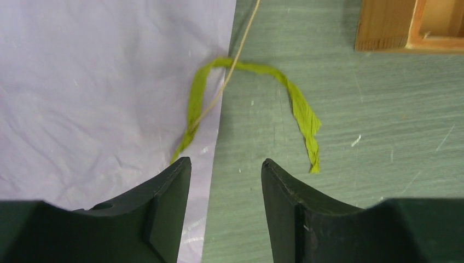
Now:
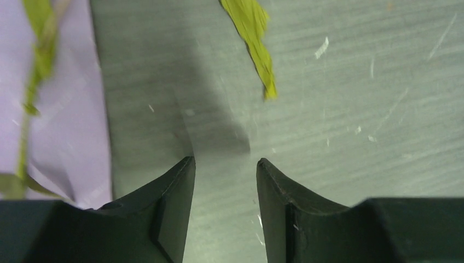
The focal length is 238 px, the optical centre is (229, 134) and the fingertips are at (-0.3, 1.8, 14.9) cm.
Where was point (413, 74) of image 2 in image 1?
[423, 161]
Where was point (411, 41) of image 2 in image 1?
[420, 139]
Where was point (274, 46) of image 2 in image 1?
[323, 138]
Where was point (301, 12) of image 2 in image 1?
[344, 118]
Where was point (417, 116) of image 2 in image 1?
[429, 192]
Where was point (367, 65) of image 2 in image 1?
[388, 153]
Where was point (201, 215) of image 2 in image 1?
[255, 250]
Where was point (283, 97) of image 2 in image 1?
[326, 170]
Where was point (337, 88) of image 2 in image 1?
[365, 167]
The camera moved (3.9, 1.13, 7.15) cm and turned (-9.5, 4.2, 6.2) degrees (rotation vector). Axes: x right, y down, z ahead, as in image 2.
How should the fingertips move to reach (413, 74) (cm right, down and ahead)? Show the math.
Match in image 1: (423, 161)
Lens distortion: small
With the camera's turn undone = (423, 161) rotated by (9.5, -4.2, -6.2) degrees = (396, 102)
Parallax in y = 102 − 74 = 28 px
Pixels from centre = 102 − 134 = -32 px
Depth = (focal length × move down − pixels from centre × move ahead) / parallax = (238 × 1.13 − (-32) × 7.15) / 28 = (268.94 − (-228.8)) / 28 = 497.74 / 28 = 17.8 cm
Right of the camera ≈ 14.0 cm
Down from the camera ≈ -4.6 cm
Offset = (right, down, depth) − fingertips = (14.0, -4.6, 17.8) − (-0.3, 1.8, 14.9) = (14.3, -6.4, 2.9) cm
Is that point where the fingertips would close? no
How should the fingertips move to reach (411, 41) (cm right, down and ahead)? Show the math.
Match in image 1: (420, 139)
Lens distortion: small
With the camera's turn undone = (420, 139) rotated by (9.5, -4.2, -6.2) degrees = (393, 81)
Parallax in y = 81 − 41 = 40 px
Pixels from centre = 81 − 134 = -53 px
Depth = (focal length × move down − pixels from centre × move ahead) / parallax = (238 × 1.13 − (-53) × 7.15) / 40 = (268.94 − (-378.95)) / 40 = 647.89 / 40 = 16.2 cm
Right of the camera ≈ 12.6 cm
Down from the camera ≈ -6.4 cm
Offset = (right, down, depth) − fingertips = (12.6, -6.4, 16.2) − (-0.3, 1.8, 14.9) = (12.9, -8.2, 1.3) cm
Is that point where the fingertips would close? no
